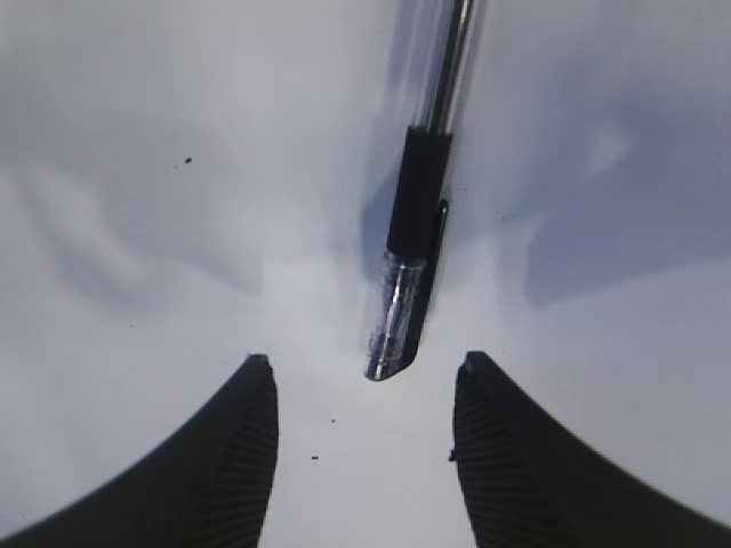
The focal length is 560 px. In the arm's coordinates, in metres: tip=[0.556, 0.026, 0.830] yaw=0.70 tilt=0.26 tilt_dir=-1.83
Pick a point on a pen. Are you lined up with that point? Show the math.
Pen: at (414, 228)
Where the gripper would land: (381, 298)
Error right in the picture ≈ 0.007 m
Error up in the picture ≈ 0.021 m
Picture right, in the arm's axes = (cos(yaw), sin(yaw)) = (cos(0.70), sin(0.70)) = (0.765, 0.644)
Picture up, in the arm's axes = (-sin(yaw), cos(yaw)) = (-0.644, 0.765)
Move = error right · picture right + error up · picture up = 0.007 · (0.765, 0.644) + 0.021 · (-0.644, 0.765) = (-0.008, 0.021) m
New position = tip + move = (0.556, 0.026) + (-0.008, 0.021) = (0.548, 0.047) m
Distance to move = √((-0.008)² + 0.021²) = 0.022 m
Lined up (within 0.02 m)? 0.022 ≥ 0.02, so no
